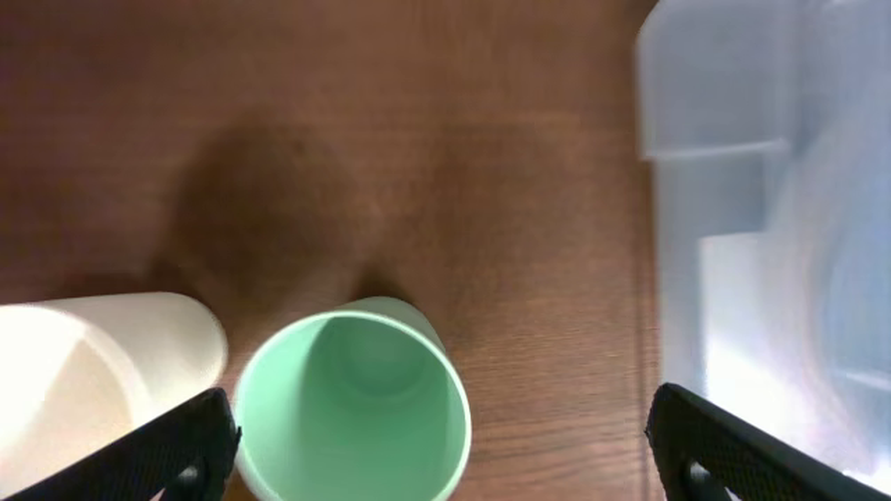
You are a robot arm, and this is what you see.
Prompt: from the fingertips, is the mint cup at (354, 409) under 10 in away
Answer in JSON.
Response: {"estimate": true}

